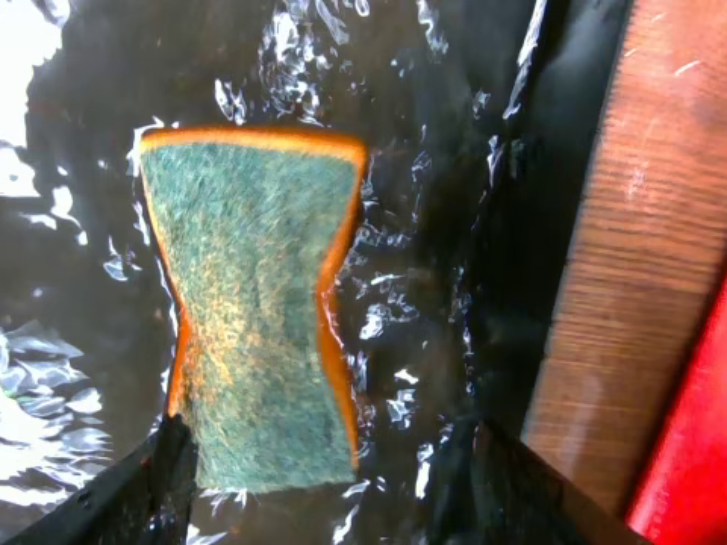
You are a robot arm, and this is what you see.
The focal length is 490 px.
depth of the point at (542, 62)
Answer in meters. 0.141 m
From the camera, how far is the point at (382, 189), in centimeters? 14.2 cm
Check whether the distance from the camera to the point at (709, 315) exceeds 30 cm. no
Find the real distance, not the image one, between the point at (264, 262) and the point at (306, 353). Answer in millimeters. 22 mm
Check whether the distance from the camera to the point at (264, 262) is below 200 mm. yes
